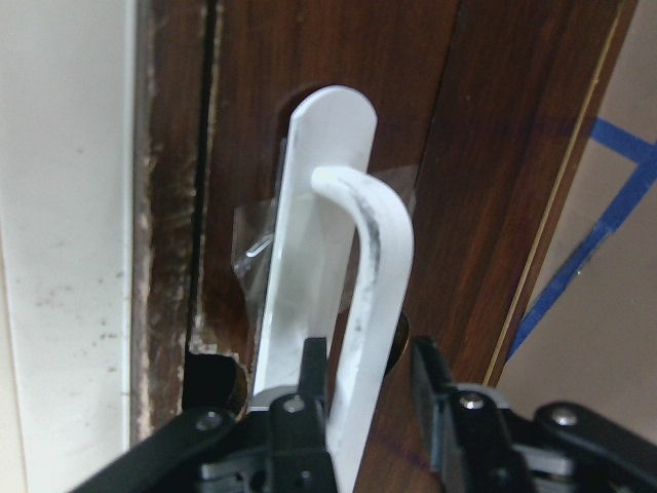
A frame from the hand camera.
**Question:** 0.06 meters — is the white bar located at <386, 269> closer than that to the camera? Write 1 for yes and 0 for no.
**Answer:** 0

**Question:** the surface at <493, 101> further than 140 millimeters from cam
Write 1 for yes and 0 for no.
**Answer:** 1

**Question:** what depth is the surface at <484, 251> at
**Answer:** 21.5 centimeters

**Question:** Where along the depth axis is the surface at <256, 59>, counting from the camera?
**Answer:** 11.1 centimeters

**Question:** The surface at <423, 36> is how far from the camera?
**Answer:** 14.0 centimeters

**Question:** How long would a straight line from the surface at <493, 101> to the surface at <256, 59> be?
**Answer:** 9.8 centimeters

